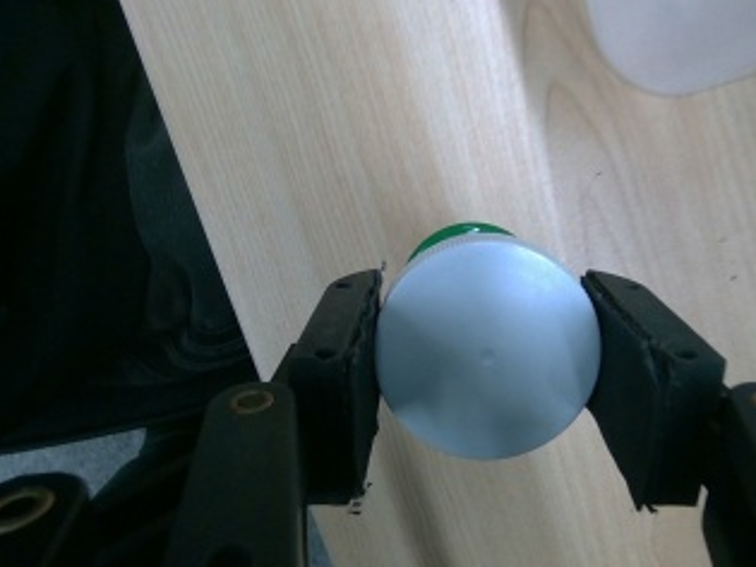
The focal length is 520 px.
Question: How wide is the white cap from the gripper's point of view?
Answer: around 0.04 metres

Question: At what distance from the camera does the white cap appear?
Answer: around 0.08 metres

